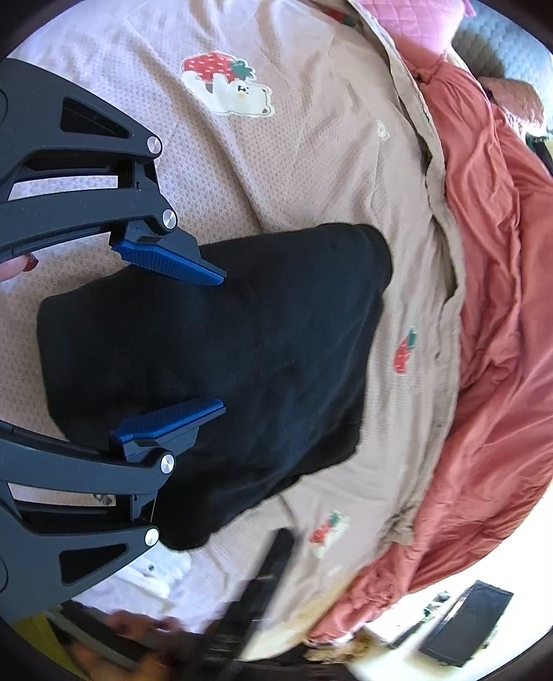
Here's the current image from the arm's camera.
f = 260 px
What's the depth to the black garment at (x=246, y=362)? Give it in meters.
~0.128 meters.
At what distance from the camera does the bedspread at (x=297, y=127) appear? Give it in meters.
~0.189 meters.
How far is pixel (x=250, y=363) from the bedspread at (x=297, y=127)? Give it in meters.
~0.224 meters.
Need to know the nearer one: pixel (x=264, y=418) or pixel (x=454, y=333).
Pixel (x=264, y=418).
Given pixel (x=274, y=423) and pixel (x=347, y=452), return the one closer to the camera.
Pixel (x=274, y=423).
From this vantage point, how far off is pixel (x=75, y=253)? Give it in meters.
~0.114 meters.
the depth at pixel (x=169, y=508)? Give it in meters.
~0.120 meters.
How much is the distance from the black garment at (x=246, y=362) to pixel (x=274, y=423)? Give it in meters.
~0.042 meters.
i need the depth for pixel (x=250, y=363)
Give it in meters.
~0.129 meters.
